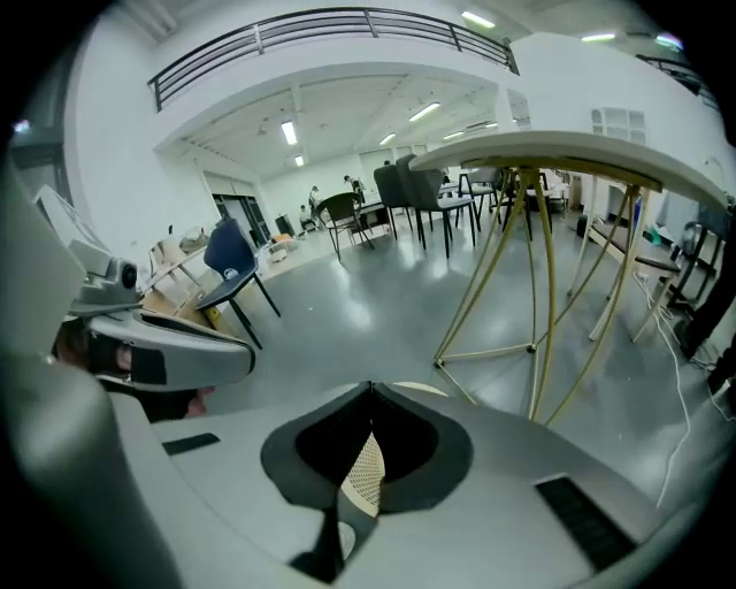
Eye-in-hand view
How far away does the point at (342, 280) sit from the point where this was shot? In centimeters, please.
156.4 centimeters.
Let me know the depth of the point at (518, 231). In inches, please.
59.5 inches or so.
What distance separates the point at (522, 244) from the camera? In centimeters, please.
About 127.1 centimeters.
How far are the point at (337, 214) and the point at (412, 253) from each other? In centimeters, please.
roughly 86.9 centimeters
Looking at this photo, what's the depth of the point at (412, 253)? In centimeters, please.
About 164.8 centimeters.
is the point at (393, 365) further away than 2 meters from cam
No
